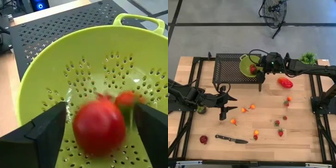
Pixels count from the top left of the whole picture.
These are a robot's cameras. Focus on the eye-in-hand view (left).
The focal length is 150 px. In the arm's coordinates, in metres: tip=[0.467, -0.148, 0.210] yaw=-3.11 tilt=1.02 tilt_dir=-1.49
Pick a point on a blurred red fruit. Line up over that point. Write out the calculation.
Blurred red fruit: at (99, 128)
Going straight down, the gripper lands at: (102, 115)
Gap right in the picture ≈ -0.003 m
Gap up in the picture ≈ -0.008 m
Picture right, in the arm's axes = (cos(yaw), sin(yaw)) = (cos(-3.11), sin(-3.11)) = (-1.000, -0.032)
Picture up, in the arm's axes = (-sin(yaw), cos(yaw)) = (0.032, -1.000)
Move = gap right * picture right + gap up * picture up = -0.003 * (-1.000, -0.032) + (-0.008) * (0.032, -1.000) = (0.003, 0.008) m
Goal = tip + move = (0.467, -0.148) + (0.003, 0.008) = (0.470, -0.140) m
Distance to move = sqrt(0.003^2 + 0.008^2) = 0.009 m
Lined up before the move (within 0.02 m)? 0.009 < 0.02, so yes
